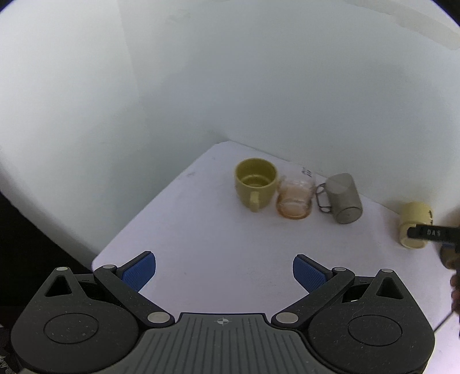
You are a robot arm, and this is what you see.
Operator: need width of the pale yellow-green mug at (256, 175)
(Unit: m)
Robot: 0.078 m
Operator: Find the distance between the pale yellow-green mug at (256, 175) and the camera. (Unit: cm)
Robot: 45.9 cm
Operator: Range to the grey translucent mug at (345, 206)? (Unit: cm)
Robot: 36.7 cm
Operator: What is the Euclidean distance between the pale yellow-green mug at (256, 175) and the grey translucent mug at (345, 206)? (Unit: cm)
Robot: 19.9 cm
